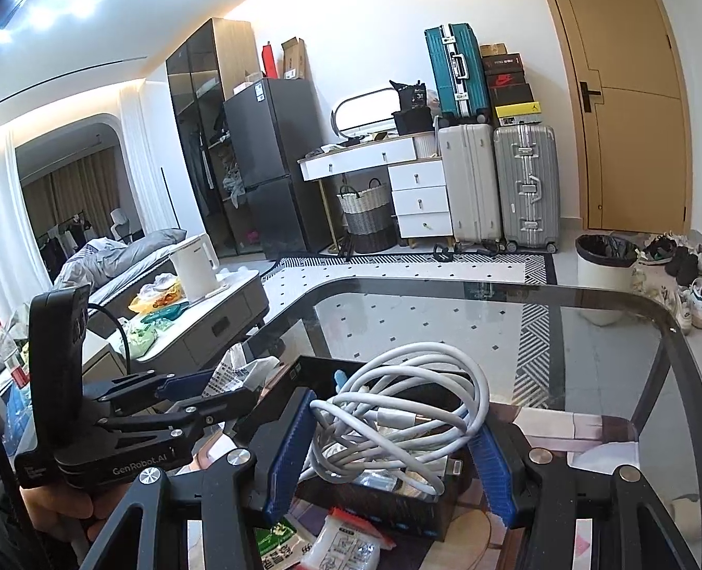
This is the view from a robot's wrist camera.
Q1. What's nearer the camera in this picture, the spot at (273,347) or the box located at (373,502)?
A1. the box located at (373,502)

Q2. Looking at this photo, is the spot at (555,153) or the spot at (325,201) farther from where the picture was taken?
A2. the spot at (325,201)

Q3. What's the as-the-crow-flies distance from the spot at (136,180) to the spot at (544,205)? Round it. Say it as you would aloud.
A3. thirteen feet

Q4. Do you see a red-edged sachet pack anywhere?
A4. yes

